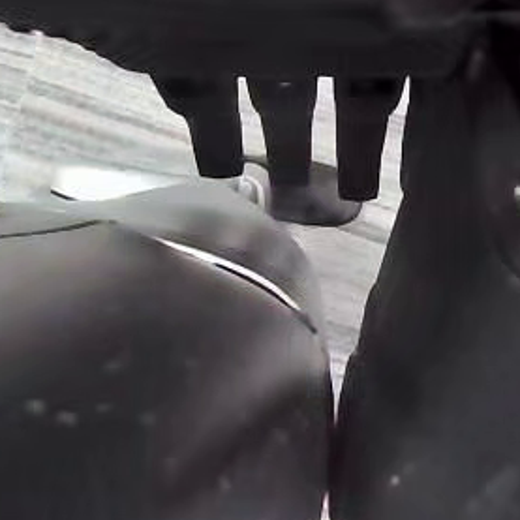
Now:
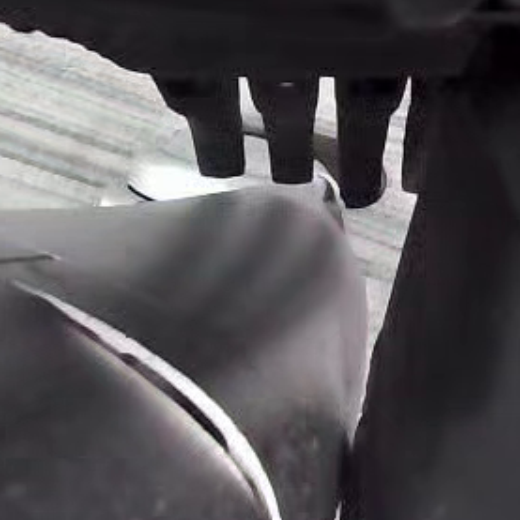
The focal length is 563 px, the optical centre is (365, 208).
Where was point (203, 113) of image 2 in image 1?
on the gripper
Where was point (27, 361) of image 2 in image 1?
on the gripper
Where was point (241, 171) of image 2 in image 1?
on the gripper
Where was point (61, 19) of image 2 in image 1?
on the gripper
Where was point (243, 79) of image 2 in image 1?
on the gripper
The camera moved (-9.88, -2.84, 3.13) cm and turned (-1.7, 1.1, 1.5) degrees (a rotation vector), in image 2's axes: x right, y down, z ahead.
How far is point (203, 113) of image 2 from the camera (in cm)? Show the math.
In image 1: it moves with the camera, so can't triangulate
Depth ≈ 5.7 cm
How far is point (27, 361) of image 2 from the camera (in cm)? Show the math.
In image 1: it moves with the camera, so can't triangulate
Depth ≈ 6.0 cm
